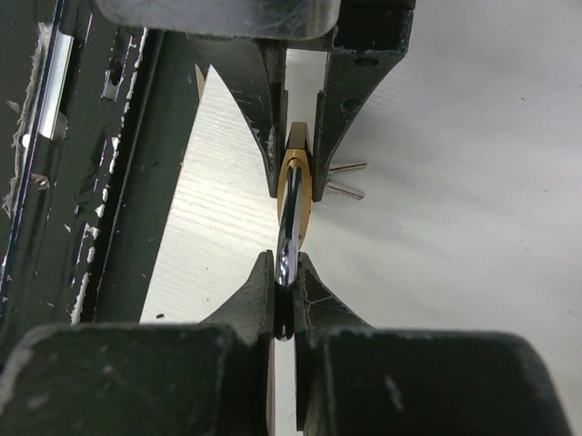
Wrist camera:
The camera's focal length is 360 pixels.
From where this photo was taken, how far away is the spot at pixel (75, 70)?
23.5 centimetres
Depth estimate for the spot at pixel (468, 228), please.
22.7 centimetres
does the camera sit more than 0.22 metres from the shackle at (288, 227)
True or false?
False
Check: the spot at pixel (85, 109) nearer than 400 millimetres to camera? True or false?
True
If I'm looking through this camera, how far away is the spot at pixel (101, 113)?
23.8 centimetres
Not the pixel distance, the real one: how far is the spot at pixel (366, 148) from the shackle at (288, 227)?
12.3 centimetres
